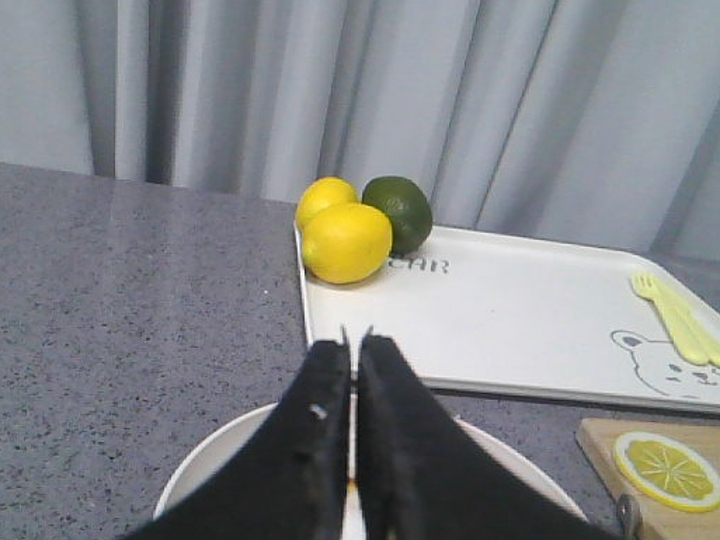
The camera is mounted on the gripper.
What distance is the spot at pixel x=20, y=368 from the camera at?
15.8 inches
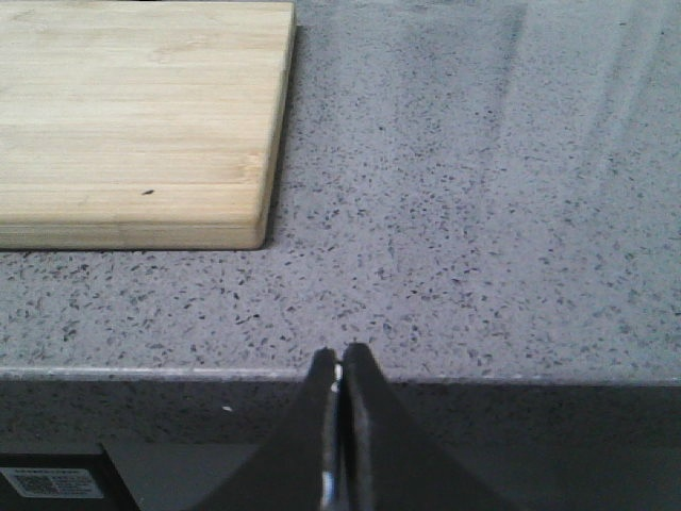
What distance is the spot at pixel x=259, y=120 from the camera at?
9.3 inches
